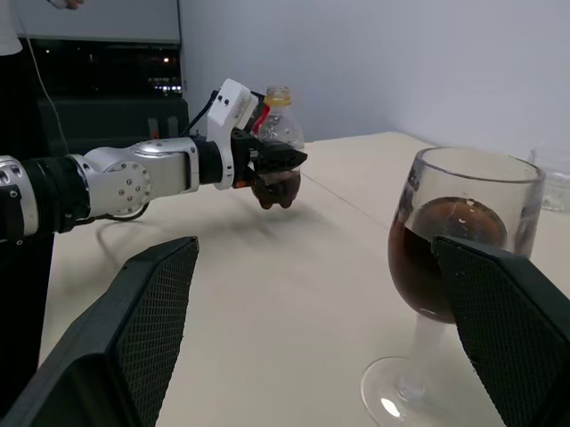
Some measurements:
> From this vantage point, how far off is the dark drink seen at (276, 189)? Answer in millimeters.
447 mm
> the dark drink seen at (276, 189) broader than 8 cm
no
